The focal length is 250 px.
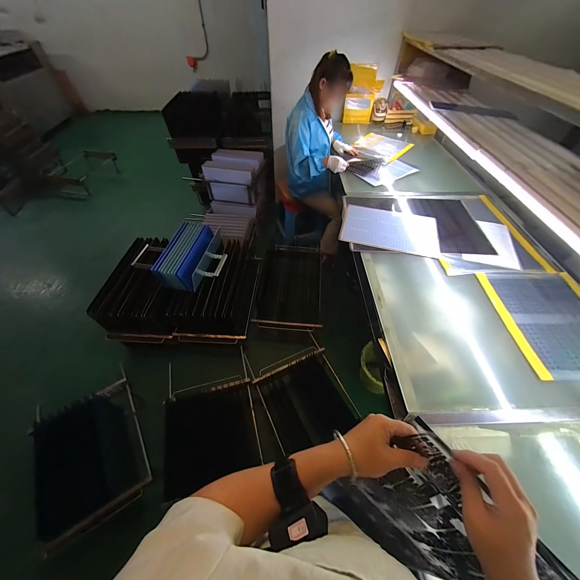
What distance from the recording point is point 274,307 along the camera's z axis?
5.190ft

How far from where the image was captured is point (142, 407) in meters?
1.358

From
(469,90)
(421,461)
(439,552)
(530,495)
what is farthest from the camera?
(469,90)

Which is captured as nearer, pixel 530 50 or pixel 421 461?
pixel 421 461

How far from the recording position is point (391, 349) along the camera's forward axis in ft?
2.655

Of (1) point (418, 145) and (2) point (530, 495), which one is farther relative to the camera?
(1) point (418, 145)

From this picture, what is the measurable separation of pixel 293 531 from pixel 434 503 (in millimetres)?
212

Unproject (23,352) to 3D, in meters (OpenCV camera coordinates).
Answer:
(-1.832, 0.428, 1.713)

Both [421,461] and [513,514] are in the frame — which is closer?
[513,514]

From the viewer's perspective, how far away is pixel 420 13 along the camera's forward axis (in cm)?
151.9

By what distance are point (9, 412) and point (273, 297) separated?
186.1 centimetres

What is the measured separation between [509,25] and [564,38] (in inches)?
11.46

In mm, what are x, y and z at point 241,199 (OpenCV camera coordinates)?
(-404, -759, 2084)

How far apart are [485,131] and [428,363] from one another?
102.0 cm

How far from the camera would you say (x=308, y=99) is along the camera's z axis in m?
1.405

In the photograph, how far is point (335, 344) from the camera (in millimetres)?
1889

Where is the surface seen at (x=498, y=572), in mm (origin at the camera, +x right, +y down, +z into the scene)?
(225, 305, 269)

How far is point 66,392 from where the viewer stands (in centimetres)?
126.7

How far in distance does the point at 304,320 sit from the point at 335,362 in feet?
1.644

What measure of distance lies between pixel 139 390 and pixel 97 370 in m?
0.241

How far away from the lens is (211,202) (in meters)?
2.209

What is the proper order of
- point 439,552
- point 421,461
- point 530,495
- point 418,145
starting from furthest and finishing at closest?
point 418,145 > point 530,495 > point 439,552 > point 421,461

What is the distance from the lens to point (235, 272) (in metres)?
1.457
